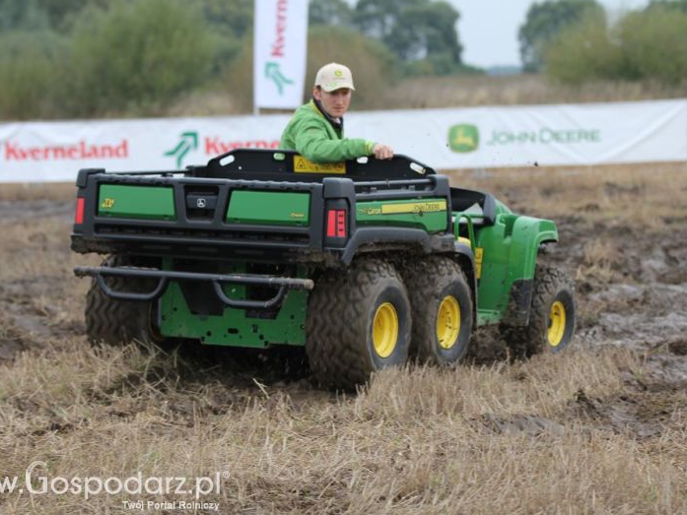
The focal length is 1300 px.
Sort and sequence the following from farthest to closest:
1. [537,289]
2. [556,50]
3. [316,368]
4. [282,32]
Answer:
[556,50] > [282,32] > [537,289] > [316,368]

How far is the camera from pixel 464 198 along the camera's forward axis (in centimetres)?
923

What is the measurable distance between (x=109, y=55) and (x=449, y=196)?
31.2m

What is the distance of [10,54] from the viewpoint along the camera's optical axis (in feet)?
164

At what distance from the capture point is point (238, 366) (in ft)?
27.9

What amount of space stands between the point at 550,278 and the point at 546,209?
30.2 feet

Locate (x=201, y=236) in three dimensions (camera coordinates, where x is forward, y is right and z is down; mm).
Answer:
(7404, -810, -118)

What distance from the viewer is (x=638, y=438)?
639cm

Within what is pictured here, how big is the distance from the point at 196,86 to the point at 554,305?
29943mm

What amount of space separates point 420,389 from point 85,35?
111 feet

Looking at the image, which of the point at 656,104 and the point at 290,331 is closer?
the point at 290,331

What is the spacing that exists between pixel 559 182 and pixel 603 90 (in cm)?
1230

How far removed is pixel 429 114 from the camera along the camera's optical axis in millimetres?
24271

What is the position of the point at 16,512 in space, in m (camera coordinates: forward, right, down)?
(5.06, -1.28, 1.00)

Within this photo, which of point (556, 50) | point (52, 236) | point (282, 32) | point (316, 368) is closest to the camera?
point (316, 368)

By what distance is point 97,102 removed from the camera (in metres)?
37.7

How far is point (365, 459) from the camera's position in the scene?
5.71 m

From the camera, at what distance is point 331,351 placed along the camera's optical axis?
24.0 feet

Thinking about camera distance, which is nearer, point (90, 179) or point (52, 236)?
point (90, 179)

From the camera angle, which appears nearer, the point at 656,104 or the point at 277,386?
the point at 277,386

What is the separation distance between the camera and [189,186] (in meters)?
7.46

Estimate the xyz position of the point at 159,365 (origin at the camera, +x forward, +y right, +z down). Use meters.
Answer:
(7.90, -1.12, 0.66)

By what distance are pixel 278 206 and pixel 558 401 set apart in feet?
6.10
